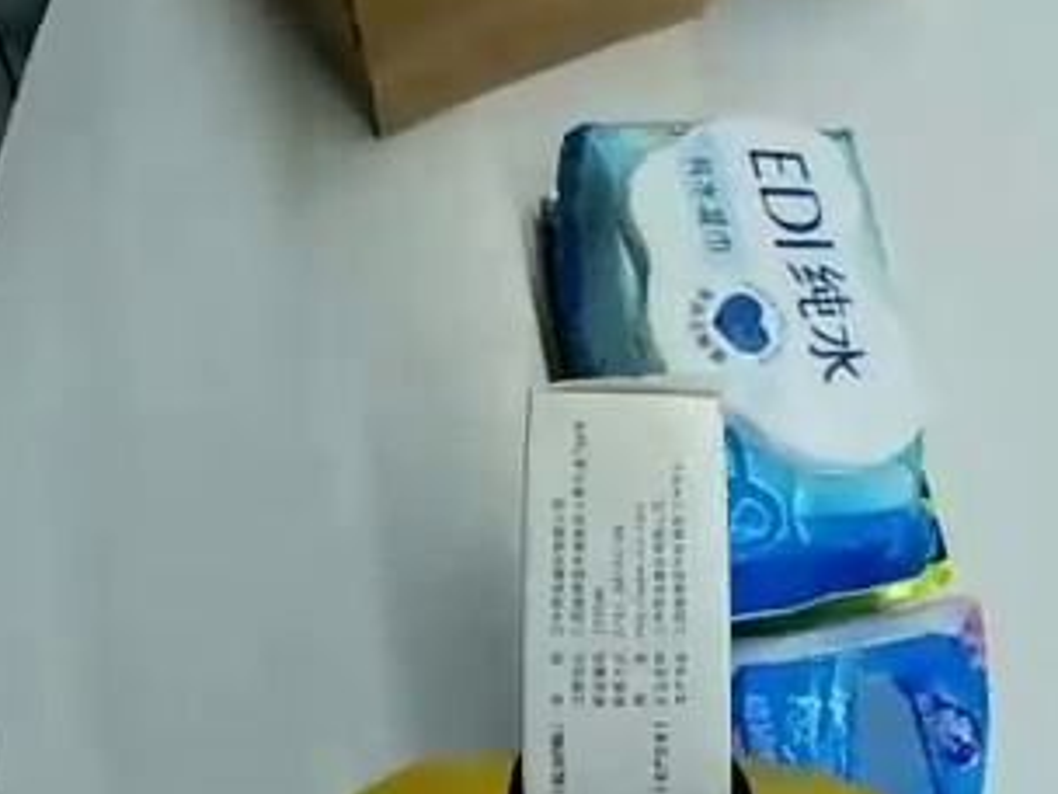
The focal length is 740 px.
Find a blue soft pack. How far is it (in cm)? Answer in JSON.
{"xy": [718, 255], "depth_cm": 18.0}
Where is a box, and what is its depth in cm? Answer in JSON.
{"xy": [628, 513], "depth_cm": 9.6}
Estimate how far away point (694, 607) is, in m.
0.09
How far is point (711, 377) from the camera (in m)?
0.17
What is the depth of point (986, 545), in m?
0.24
